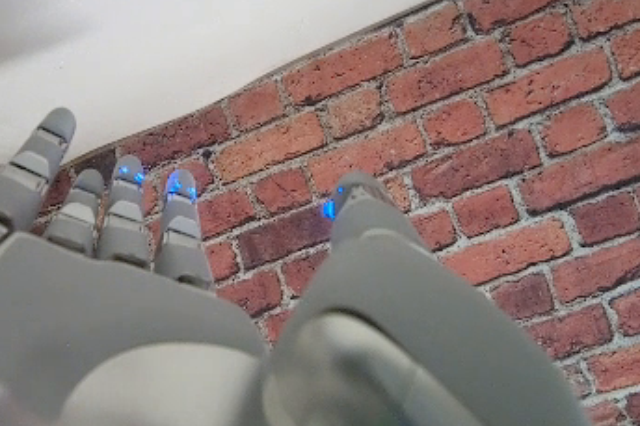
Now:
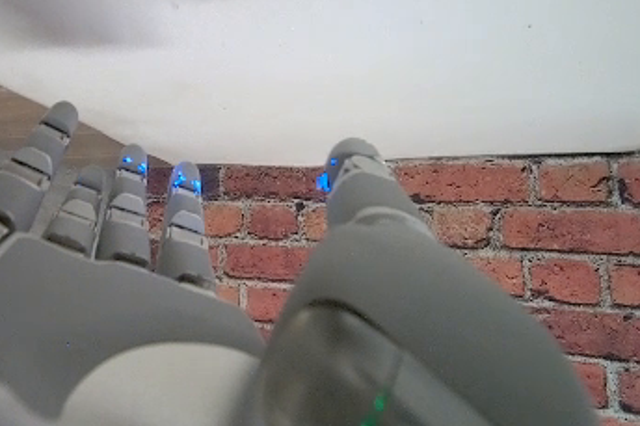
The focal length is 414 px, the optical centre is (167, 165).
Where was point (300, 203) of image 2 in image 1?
[206, 151]
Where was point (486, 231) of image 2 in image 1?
[378, 106]
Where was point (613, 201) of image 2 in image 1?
[468, 36]
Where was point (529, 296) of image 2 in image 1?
[431, 150]
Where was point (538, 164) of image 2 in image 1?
[401, 26]
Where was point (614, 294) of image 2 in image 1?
[495, 118]
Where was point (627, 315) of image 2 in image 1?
[510, 131]
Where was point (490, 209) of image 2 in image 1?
[374, 84]
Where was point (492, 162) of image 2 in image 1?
[362, 40]
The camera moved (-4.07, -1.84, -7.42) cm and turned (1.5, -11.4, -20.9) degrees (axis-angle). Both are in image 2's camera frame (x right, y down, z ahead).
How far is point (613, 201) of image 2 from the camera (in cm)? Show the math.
Match in image 1: (468, 36)
Lens distortion: small, but non-square pixels can throw off triangulation
Depth by eye ≈ 61.7 cm
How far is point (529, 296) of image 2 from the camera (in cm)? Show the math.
Match in image 1: (431, 150)
Lens distortion: small, but non-square pixels can throw off triangulation
Depth by eye ≈ 63.6 cm
